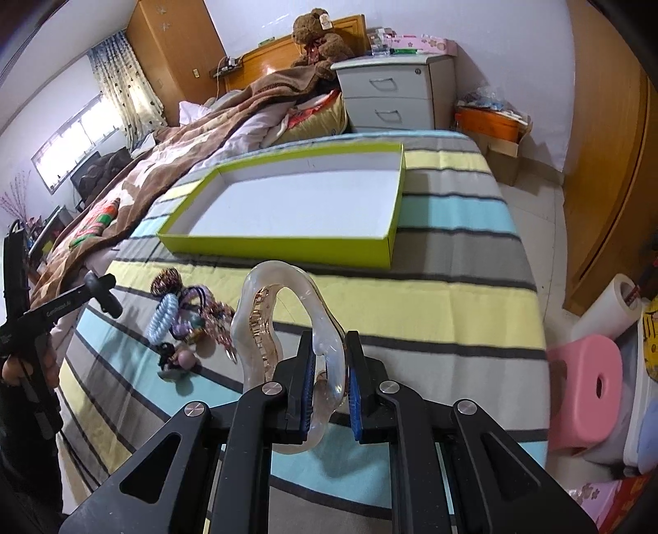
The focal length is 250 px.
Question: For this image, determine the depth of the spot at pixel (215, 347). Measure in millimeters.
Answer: ~180 mm.

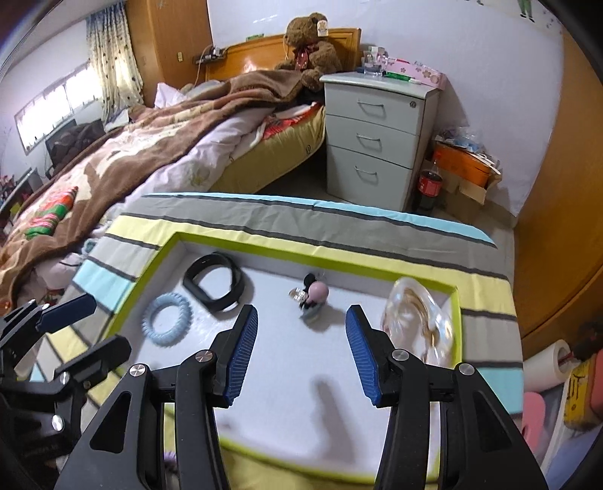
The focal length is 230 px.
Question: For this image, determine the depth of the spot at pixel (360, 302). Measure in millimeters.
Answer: ~190 mm.

